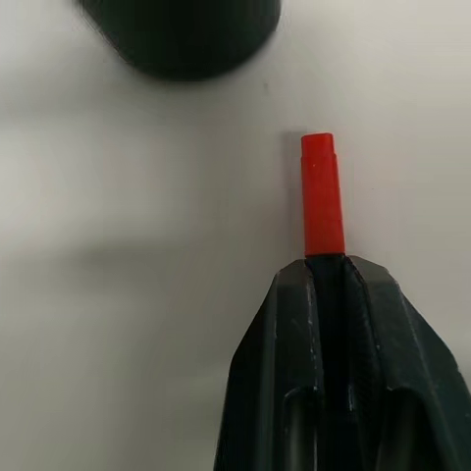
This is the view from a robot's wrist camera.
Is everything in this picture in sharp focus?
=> No, the image is somewhat soft, and the dark object near the top looks blurry.
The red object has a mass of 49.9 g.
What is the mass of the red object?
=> The red object has a mass of 49.9 g.
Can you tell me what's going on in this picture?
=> A dark gripper is at a slim red object over a pale surface, with part of a dark rounded object visible at the top.
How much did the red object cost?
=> I can't tell from the photo.
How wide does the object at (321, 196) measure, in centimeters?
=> 1.0
